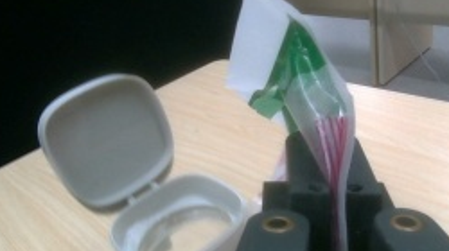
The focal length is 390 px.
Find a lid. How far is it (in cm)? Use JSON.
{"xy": [106, 140], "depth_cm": 24.2}
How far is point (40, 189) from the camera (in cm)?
47.0
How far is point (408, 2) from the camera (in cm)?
165.4
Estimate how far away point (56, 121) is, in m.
0.215
